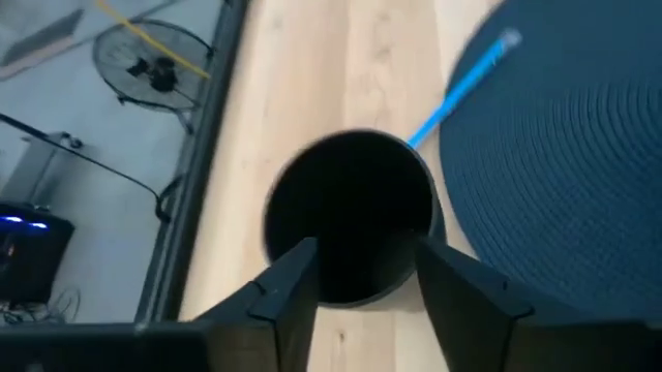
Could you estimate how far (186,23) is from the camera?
246.9 cm

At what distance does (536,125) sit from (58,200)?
2.794 metres

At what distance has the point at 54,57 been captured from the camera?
10.949 ft

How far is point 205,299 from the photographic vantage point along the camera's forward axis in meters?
0.308

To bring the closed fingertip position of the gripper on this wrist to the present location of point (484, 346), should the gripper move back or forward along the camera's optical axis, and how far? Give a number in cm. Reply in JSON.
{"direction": "back", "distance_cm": 4.2}

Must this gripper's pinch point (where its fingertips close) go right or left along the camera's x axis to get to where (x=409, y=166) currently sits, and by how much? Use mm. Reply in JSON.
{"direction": "right", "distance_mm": 24}

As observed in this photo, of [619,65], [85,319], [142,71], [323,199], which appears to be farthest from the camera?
[85,319]

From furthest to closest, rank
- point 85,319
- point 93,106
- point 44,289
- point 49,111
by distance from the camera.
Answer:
point 49,111
point 93,106
point 44,289
point 85,319

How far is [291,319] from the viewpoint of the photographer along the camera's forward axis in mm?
69

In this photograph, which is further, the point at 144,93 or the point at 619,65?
the point at 144,93

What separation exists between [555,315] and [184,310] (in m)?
0.324

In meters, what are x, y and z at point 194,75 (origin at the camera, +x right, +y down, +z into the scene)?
(-0.678, -0.558, 1.630)

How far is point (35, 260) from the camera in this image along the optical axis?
1818mm

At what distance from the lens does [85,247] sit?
1.886 metres

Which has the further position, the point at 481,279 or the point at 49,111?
the point at 49,111

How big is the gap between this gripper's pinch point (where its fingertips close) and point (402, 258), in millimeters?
127

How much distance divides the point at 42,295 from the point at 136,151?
0.926 m

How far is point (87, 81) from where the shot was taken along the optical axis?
2770 mm

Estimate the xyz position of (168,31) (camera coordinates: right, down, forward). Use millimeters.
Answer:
(-697, -668, 1399)

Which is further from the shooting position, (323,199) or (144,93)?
(144,93)

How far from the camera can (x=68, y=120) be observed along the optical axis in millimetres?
2628

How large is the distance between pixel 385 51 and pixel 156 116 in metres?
2.147

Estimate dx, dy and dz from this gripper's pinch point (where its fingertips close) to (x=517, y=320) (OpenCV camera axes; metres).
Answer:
(0.022, 0.004, -0.052)

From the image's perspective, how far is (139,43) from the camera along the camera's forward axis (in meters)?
1.445

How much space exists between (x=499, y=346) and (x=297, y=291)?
0.135ft

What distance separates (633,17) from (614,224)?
0.518 ft

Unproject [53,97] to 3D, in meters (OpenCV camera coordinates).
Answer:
(-2.481, -0.817, 2.933)
